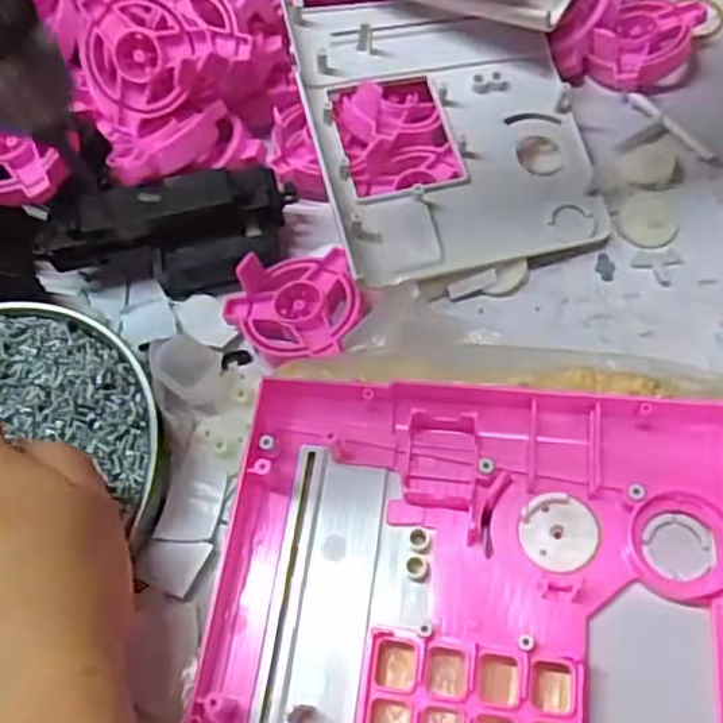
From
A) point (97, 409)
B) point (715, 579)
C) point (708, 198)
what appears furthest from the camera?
point (708, 198)

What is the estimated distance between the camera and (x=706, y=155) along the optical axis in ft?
1.061

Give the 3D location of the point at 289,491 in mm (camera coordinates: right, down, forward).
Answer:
(-23, 42, 246)

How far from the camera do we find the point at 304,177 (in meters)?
0.332

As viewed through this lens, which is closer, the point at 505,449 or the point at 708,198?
the point at 505,449

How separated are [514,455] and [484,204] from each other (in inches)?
4.68

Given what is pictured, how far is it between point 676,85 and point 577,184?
0.267ft

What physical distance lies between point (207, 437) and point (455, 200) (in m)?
0.138

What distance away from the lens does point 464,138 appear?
0.324 m

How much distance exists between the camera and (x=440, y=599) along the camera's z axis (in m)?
0.227

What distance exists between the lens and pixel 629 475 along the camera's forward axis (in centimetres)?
23.4

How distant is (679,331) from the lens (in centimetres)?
29.2

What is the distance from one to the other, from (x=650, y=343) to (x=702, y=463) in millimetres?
71

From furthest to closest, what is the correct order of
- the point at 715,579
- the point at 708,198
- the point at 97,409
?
the point at 708,198, the point at 97,409, the point at 715,579

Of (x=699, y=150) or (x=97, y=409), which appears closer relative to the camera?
(x=97, y=409)

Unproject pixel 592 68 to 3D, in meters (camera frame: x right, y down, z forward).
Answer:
(0.108, -0.137, 0.353)

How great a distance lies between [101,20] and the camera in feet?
1.026

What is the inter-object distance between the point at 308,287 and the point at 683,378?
14.3cm

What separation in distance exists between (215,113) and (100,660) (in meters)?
0.235

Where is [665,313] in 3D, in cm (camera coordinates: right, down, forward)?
(11.9, -1.9, 29.7)

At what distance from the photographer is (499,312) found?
0.999 feet

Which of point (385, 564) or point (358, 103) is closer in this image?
point (385, 564)

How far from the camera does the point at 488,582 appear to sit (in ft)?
0.744
